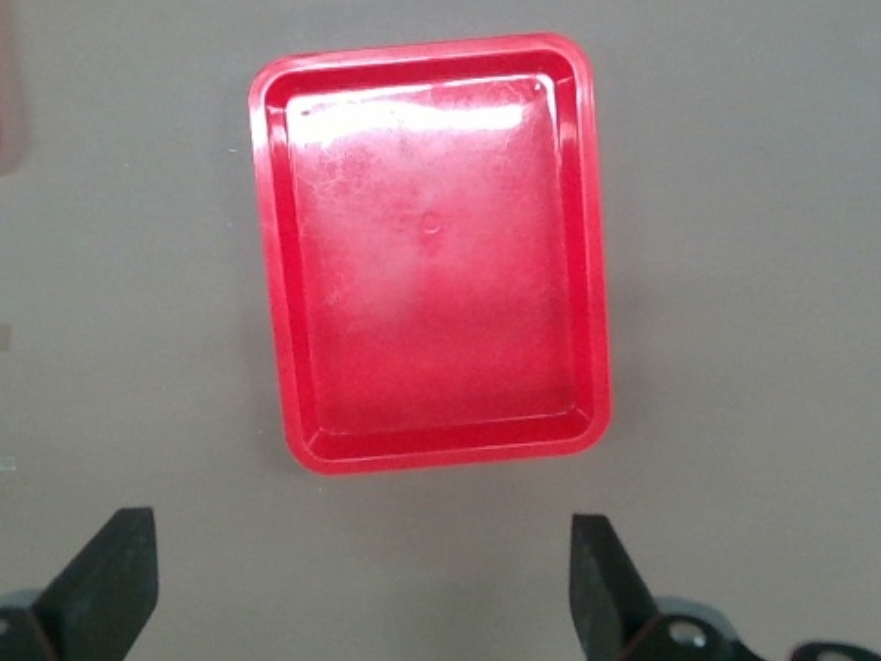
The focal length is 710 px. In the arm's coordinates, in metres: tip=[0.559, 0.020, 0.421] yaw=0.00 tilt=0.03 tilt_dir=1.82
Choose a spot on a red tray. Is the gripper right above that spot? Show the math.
Red tray: at (425, 172)
Spot straight below the gripper: (403, 301)
Gap right in the image ~ 0.020 m
Gap up in the image ~ 0.105 m
Image right, in the arm's axes = (cos(yaw), sin(yaw)) = (cos(0.00), sin(0.00)) = (1.000, 0.000)
Image up, in the arm's axes = (-sin(yaw), cos(yaw)) = (0.000, 1.000)
Move = gap right * image right + gap up * image up = 0.020 * (1.000, 0.000) + 0.105 * (0.000, 1.000) = (0.020, 0.105) m
New position = tip + move = (0.559, 0.020) + (0.020, 0.105) = (0.579, 0.125) m
Distance to move = sqrt(0.020**2 + 0.105**2) = 0.107 m
Lined up (within 0.02 m)? 0.107 >= 0.02, so no
